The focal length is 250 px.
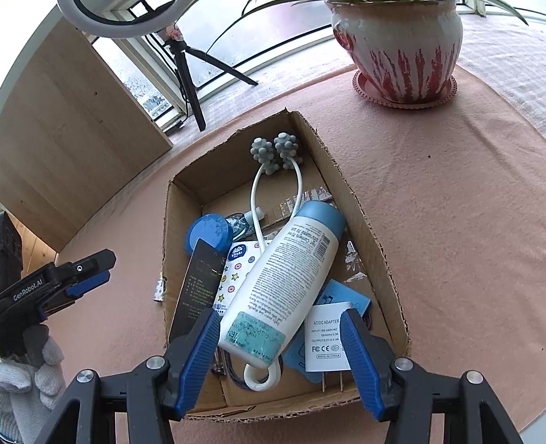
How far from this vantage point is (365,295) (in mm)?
185

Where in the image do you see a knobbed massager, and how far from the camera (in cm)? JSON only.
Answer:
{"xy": [275, 149], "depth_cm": 27.3}

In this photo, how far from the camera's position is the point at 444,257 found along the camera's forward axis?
0.575 feet

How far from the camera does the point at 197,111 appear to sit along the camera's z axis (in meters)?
0.440

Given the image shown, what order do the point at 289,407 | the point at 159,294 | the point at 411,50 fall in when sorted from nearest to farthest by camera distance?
the point at 289,407
the point at 411,50
the point at 159,294

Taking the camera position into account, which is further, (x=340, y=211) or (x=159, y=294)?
(x=159, y=294)

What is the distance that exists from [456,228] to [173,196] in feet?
0.961

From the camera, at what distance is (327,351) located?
14.8 cm

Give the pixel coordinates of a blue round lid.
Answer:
[209, 233]

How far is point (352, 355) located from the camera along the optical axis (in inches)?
3.46

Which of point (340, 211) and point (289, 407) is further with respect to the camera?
point (340, 211)

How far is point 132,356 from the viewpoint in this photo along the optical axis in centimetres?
26.6

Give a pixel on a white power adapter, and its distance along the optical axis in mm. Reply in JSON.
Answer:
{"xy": [325, 339], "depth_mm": 153}

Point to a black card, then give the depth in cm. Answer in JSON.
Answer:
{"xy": [199, 287], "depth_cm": 20.8}

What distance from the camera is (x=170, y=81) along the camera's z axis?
0.469 m

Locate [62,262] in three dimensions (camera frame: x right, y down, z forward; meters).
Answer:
(-0.614, 0.097, 0.546)

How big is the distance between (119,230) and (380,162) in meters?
0.452

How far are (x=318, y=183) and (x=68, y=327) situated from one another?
0.571m

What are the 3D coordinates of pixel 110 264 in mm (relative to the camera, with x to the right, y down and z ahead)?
(-151, 36, 199)

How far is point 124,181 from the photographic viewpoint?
20.11 inches

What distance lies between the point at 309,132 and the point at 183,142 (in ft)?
1.075
